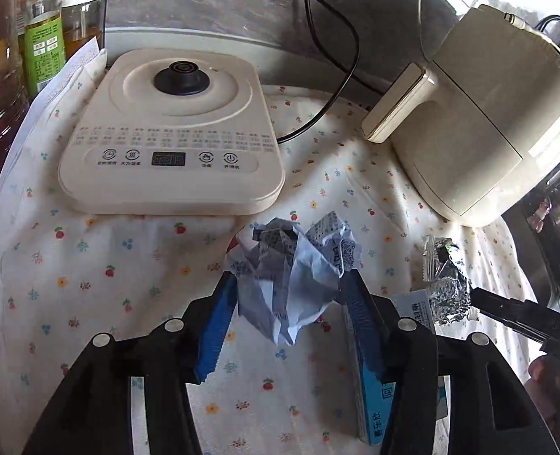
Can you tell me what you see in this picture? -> I see a table with a small-print patterned covering, holding a white electric kettle base, a tipped-over cream kettle or jug, a crumpled ball of paper, a blue box and a piece of crumpled foil, with dark gripper fingers in the foreground.
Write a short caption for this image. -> Crumpled paper between a robot's gripper fingers on a cluttered patterned tablecloth.
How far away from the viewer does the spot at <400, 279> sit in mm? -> 203
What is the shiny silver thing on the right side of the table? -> It looks like a crumpled piece of foil or foil packaging.
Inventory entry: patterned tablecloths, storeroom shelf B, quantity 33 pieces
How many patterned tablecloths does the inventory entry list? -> The entry lists 33 pieces.
